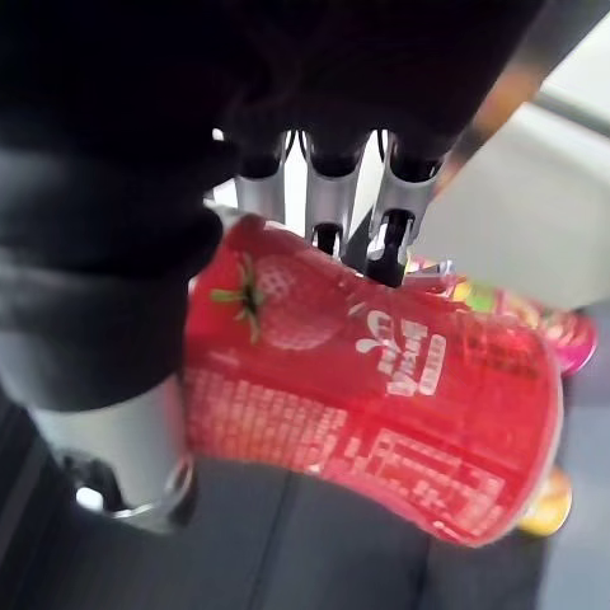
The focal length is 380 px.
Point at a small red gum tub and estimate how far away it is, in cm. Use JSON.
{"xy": [372, 395], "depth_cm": 9.1}
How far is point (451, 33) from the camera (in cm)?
6.0
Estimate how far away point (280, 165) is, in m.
0.137
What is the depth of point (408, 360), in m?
0.096
